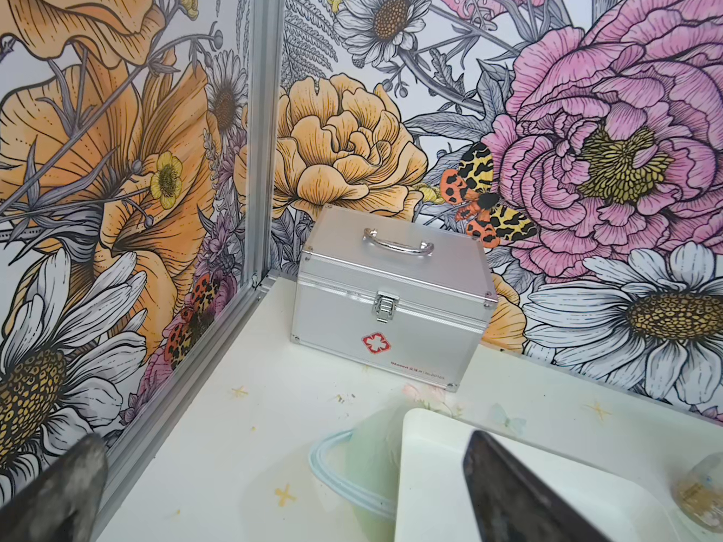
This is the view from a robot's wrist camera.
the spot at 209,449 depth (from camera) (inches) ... 16.3
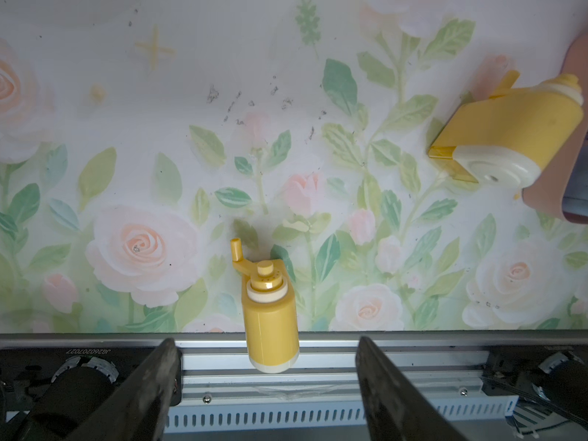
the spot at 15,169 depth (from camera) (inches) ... 8.1
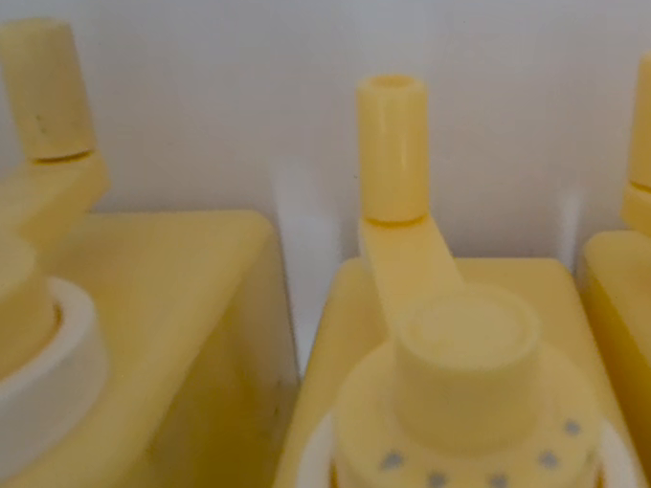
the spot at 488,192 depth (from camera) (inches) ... 5.2
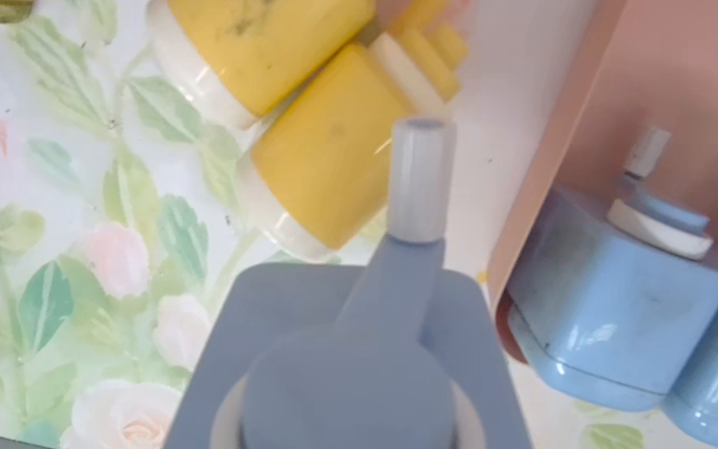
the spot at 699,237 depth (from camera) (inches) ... 7.9
